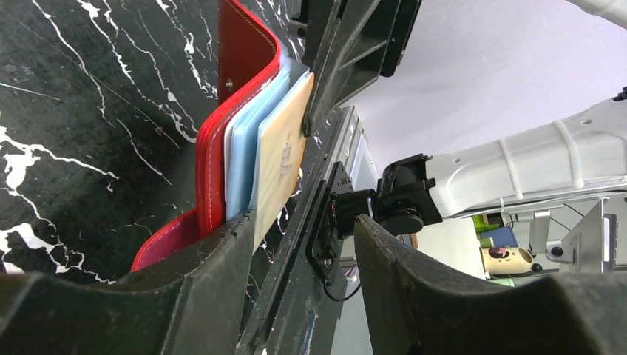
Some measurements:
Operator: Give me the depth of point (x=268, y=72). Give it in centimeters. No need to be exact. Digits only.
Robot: 13
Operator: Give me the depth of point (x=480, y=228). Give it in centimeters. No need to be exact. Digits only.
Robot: 295
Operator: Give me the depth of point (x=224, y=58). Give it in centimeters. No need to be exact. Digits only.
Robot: 18
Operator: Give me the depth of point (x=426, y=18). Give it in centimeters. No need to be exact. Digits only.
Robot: 53
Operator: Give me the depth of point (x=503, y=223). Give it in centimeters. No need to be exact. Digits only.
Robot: 288
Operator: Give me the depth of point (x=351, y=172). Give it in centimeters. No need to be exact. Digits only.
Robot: 58
